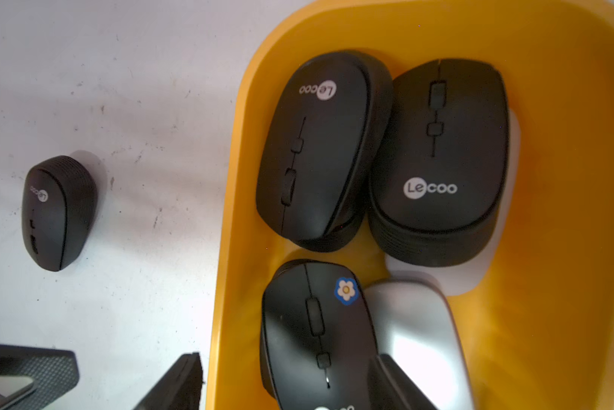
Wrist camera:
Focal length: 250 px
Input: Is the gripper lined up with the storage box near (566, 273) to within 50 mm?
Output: no
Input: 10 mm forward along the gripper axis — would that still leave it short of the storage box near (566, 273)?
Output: yes
